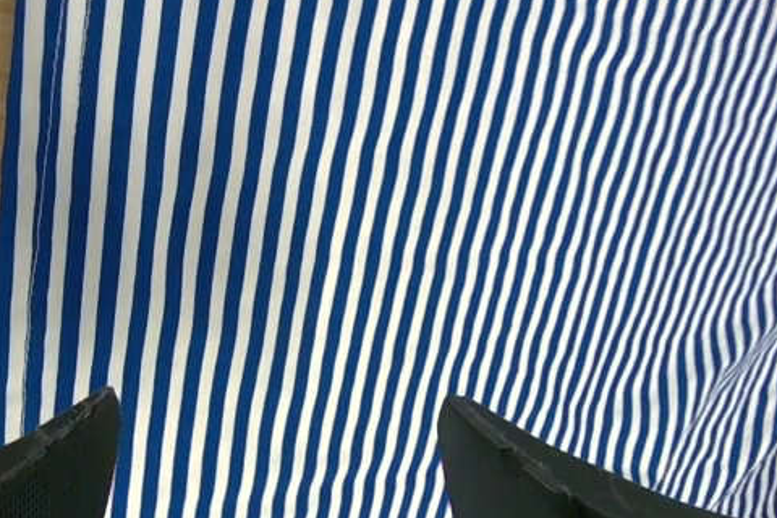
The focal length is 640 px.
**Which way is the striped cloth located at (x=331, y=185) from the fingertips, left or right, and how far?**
1.5 cm to the right

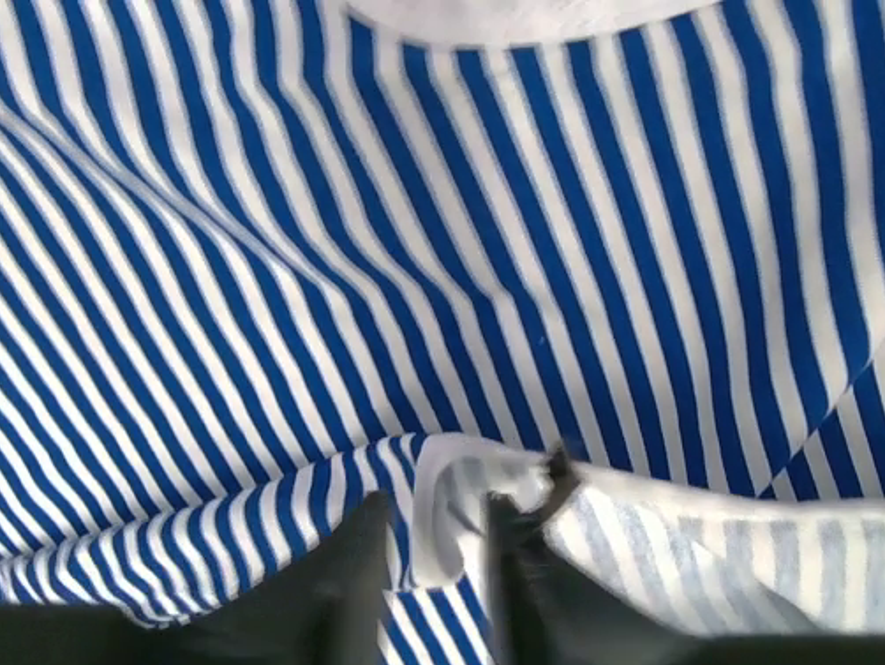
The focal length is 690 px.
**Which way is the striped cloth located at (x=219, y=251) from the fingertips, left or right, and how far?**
5.2 cm to the left

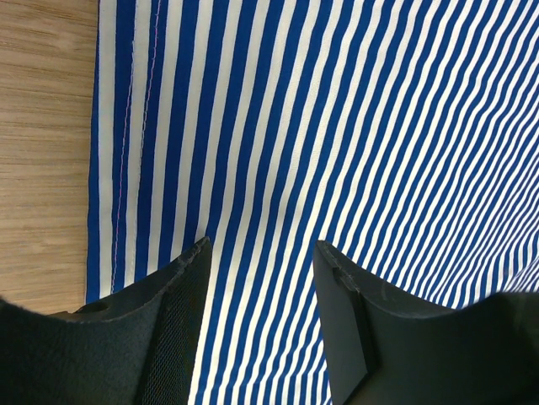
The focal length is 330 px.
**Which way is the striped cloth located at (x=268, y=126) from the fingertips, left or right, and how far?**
0.3 cm to the right

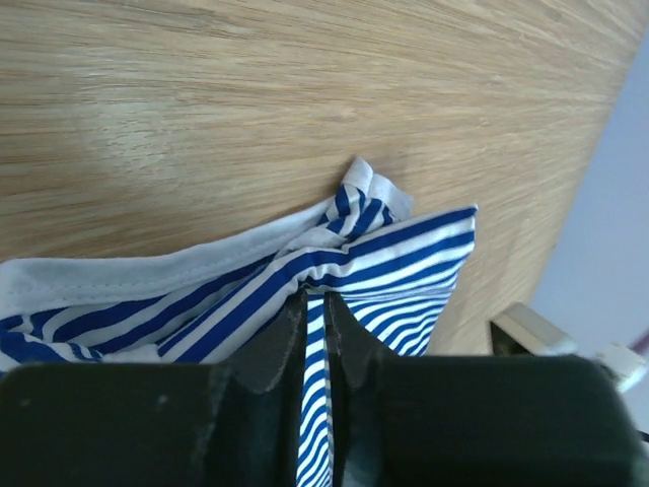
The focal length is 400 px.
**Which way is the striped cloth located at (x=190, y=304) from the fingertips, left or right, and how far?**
3.8 cm to the left

